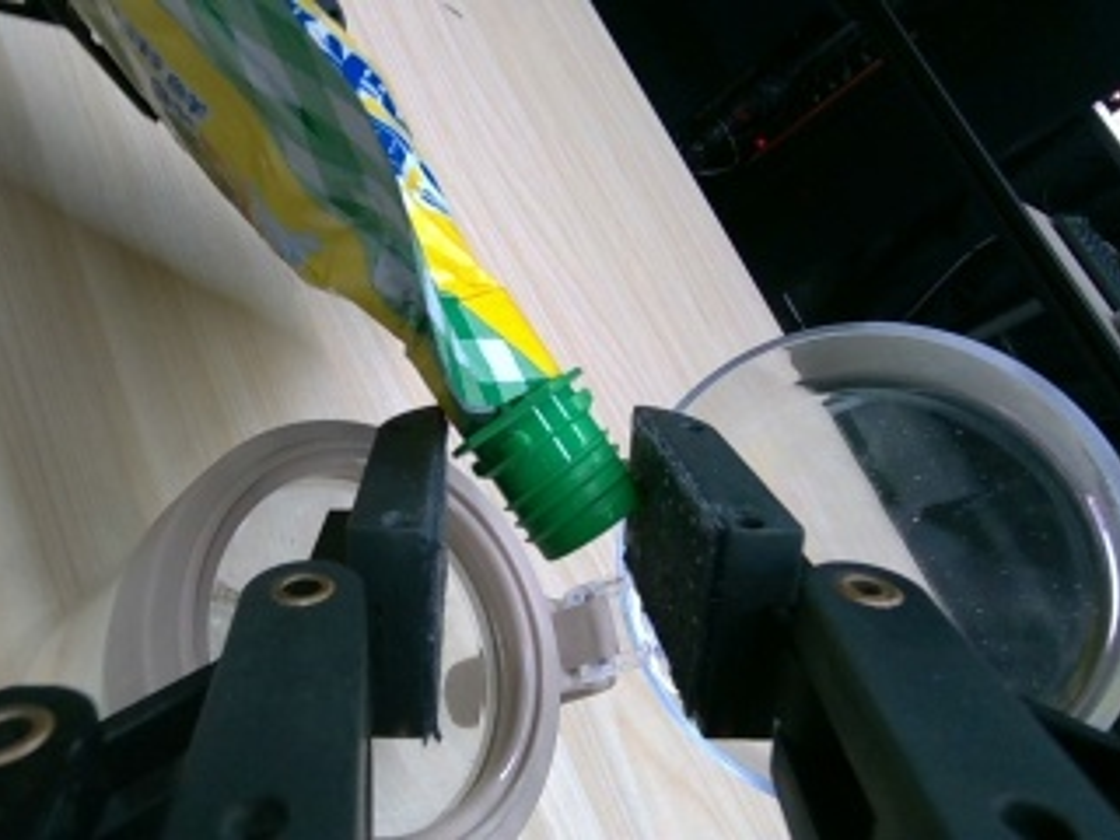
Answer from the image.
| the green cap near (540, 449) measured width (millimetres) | 17 |
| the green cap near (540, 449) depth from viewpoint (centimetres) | 10.5 |
